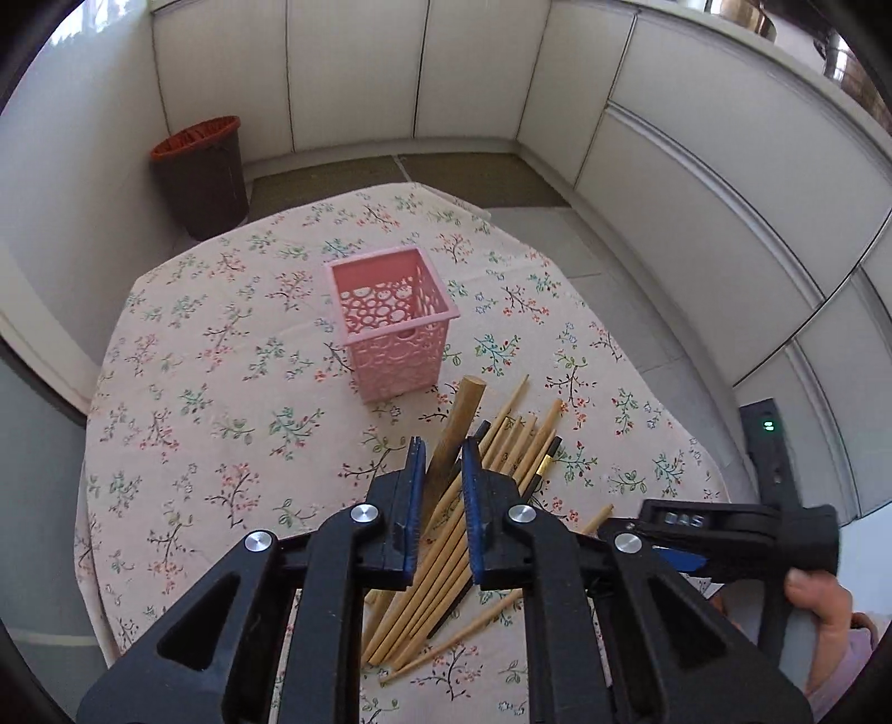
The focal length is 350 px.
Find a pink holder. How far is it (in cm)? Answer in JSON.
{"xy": [397, 310], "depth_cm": 30.2}
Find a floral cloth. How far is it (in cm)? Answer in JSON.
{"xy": [230, 421], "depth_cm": 26.0}
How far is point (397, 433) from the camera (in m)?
0.278
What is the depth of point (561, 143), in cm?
88.8
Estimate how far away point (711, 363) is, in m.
0.644
